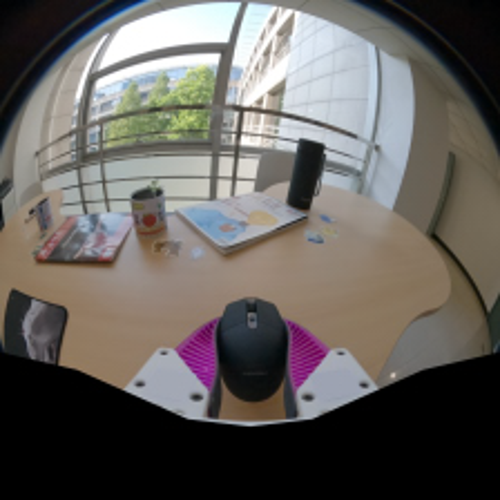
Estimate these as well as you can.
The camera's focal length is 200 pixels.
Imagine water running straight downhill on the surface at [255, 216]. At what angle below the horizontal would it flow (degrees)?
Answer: 1
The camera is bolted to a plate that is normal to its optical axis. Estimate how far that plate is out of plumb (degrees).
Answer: 36
